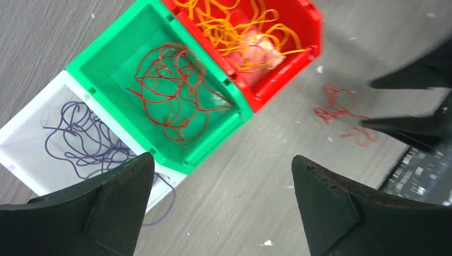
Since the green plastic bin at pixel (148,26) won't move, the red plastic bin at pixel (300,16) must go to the left in the image to meet it.
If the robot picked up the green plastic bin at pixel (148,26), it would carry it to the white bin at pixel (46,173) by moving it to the left in the frame.
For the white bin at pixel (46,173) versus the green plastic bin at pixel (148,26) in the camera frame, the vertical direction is down.
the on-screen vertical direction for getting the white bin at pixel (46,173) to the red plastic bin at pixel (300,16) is up
